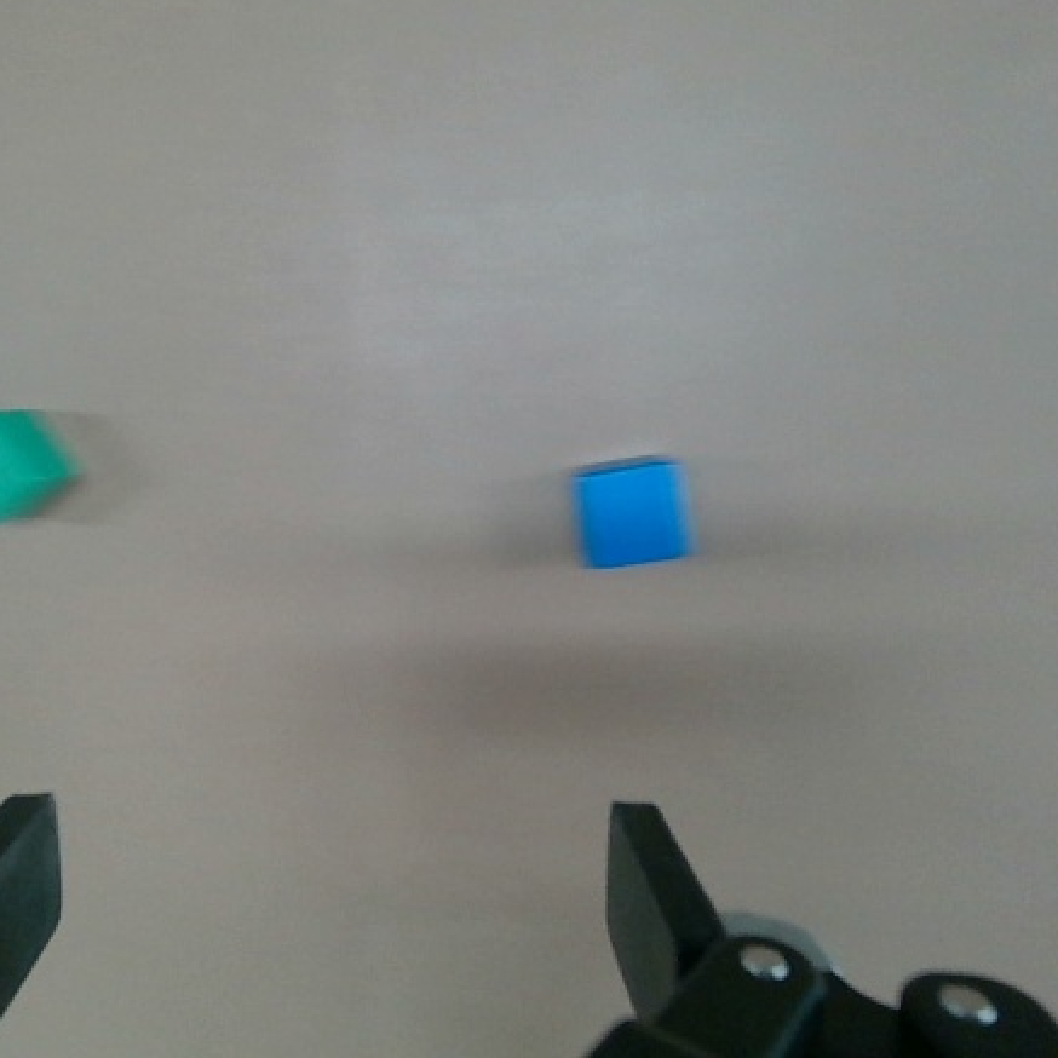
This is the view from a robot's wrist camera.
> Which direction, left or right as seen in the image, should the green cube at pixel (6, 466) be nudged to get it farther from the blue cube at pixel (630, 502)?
left
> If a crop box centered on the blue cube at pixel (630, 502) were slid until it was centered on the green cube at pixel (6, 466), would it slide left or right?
left
